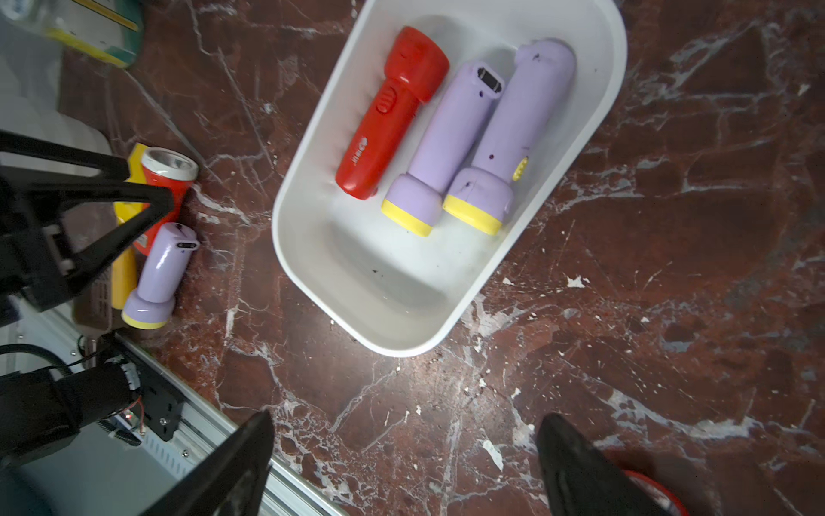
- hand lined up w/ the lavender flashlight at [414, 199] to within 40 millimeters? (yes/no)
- yes
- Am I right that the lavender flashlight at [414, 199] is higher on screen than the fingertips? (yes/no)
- yes
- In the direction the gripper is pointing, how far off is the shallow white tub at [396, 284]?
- 172 millimeters
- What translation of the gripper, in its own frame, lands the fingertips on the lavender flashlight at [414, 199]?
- right by 7 millimeters / up by 28 millimeters / forward by 150 millimeters
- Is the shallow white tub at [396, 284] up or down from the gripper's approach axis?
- down
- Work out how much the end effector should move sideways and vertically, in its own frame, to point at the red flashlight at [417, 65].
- right by 8 millimeters / up by 111 millimeters
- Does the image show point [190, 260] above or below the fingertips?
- above
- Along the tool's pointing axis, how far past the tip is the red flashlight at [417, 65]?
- 180 millimeters
